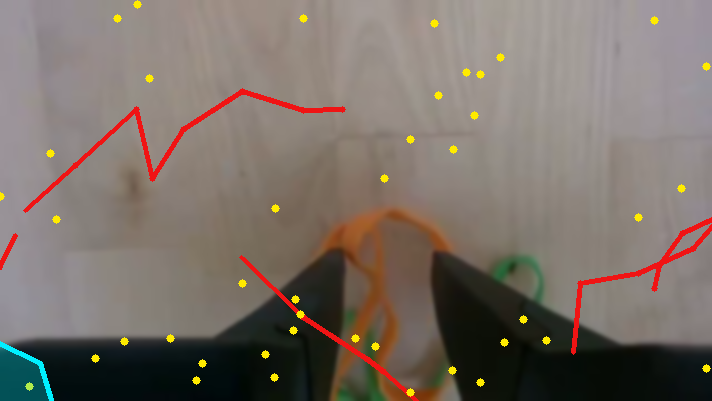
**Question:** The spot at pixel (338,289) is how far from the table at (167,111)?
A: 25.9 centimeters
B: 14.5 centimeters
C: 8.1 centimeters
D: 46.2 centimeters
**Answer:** C

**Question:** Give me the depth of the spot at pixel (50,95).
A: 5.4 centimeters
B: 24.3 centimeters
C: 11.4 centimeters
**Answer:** C

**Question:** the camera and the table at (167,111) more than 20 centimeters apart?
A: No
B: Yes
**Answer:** A

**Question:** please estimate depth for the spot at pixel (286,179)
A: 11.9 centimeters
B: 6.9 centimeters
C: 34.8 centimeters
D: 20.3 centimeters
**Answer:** A

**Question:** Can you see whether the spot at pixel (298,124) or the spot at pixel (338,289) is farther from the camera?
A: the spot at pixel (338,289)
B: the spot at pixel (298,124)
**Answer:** B

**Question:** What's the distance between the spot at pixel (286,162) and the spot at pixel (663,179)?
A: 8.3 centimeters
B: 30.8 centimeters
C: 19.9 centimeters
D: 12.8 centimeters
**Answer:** D

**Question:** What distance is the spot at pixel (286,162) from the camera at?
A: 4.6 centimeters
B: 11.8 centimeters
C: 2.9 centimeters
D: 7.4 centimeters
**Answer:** B

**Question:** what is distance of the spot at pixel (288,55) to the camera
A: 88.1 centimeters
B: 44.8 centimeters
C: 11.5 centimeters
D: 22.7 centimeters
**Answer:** C

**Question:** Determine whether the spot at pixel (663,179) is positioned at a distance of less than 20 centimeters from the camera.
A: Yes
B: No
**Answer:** A

